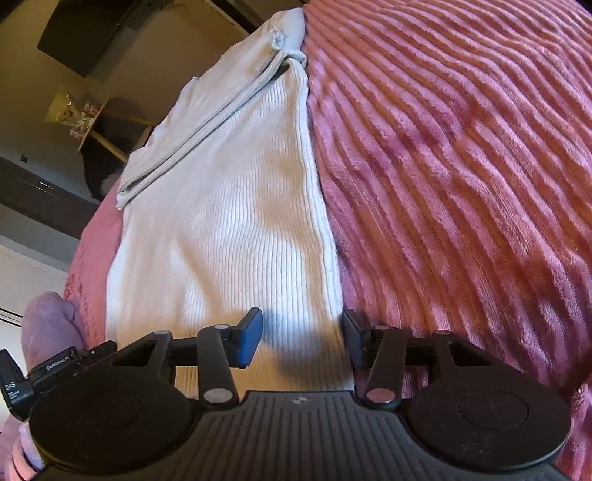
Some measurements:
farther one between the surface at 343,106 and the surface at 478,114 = the surface at 343,106
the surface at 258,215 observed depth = 189 millimetres
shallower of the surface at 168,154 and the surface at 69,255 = the surface at 168,154
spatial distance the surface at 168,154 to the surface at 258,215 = 251 millimetres
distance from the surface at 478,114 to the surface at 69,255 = 3613 millimetres
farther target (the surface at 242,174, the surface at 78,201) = the surface at 78,201
